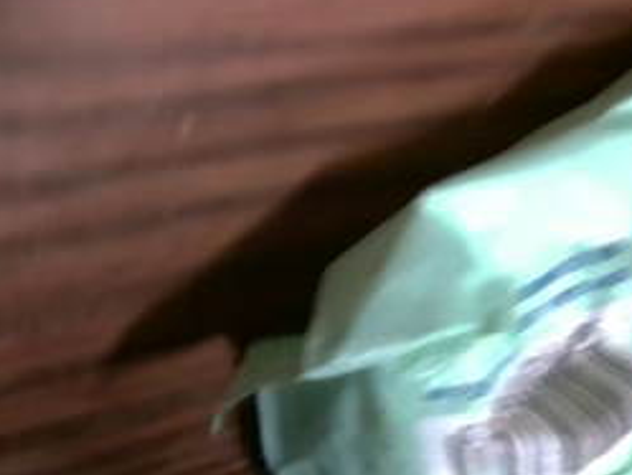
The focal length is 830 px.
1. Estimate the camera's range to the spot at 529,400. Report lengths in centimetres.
7.9cm
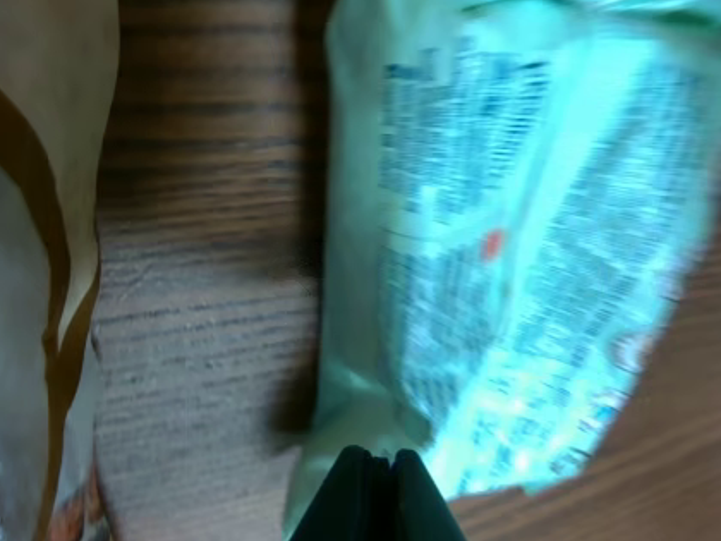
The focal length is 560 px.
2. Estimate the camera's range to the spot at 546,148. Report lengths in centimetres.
7.9cm
